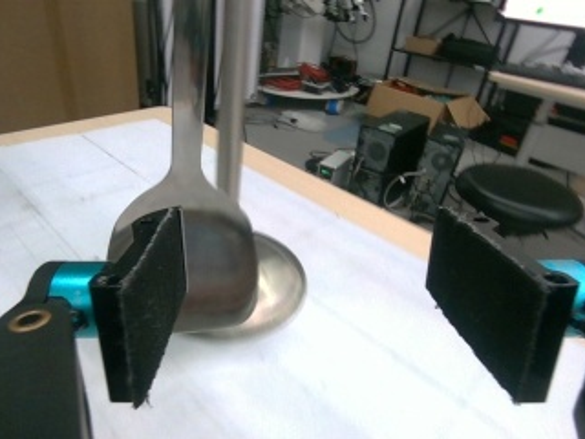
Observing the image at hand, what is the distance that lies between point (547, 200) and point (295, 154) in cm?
149.7

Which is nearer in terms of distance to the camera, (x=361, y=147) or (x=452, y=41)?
(x=361, y=147)

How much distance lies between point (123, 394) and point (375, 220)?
420mm

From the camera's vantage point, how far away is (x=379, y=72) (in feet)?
10.909

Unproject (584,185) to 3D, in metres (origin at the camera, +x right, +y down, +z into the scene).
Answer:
(1.408, -0.164, 2.009)

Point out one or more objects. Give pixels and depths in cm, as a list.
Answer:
- spoon (200, 240): 21.7 cm
- black stool (512, 194): 105.3 cm

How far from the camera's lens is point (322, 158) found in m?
2.137

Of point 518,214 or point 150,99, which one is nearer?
point 518,214

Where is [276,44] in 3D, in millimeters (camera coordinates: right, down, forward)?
(-130, -1414, 3207)

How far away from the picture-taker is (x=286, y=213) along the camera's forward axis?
1.505ft

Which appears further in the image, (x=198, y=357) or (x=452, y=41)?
(x=452, y=41)

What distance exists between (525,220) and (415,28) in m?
2.545

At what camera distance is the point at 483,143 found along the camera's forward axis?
2.757 meters

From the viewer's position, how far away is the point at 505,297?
0.078m

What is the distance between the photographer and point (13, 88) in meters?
1.469

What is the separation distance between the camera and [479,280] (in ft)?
0.283

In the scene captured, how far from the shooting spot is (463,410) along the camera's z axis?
272 millimetres

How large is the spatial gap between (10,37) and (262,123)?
1.599m
